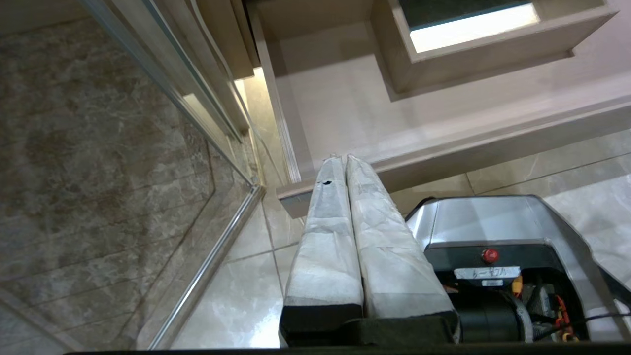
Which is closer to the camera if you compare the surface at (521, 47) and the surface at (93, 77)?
the surface at (521, 47)

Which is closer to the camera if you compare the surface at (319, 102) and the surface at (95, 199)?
the surface at (319, 102)

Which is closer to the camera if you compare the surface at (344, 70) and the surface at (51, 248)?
the surface at (344, 70)

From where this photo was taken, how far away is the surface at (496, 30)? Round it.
around 74 cm

